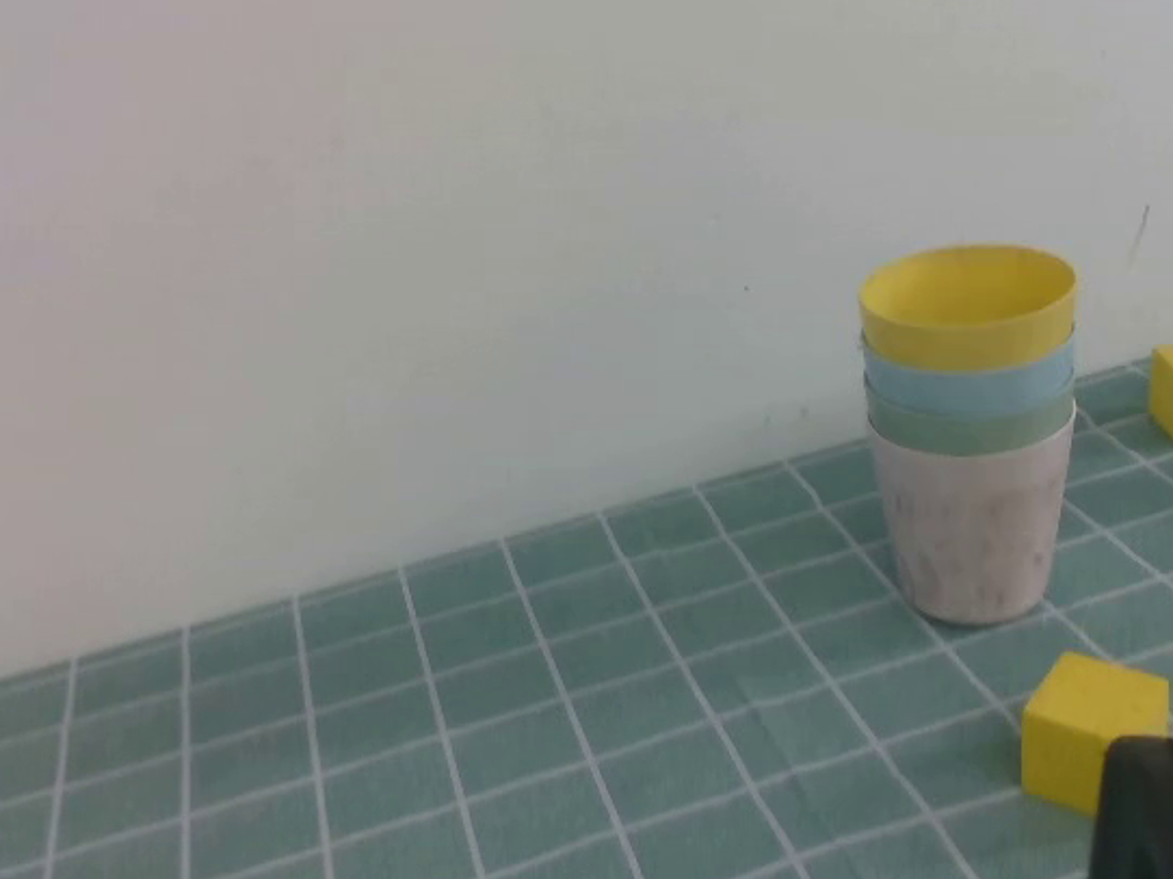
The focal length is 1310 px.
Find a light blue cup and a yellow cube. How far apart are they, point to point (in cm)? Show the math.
Light blue cup: at (1011, 390), depth ≈ 47.8 cm
Yellow cube: at (1089, 700), depth ≈ 44.3 cm
Difference in the image plane ≈ 10.8 cm
Depth difference = 47.8 - 44.3 = 3.5 cm
Total distance = √(difference in the image plane² + depth difference²) = √(10.8² + 3.5²) = 11.4 cm
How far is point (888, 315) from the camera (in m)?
0.521
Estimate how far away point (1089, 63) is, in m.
0.646
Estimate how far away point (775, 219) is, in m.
0.631
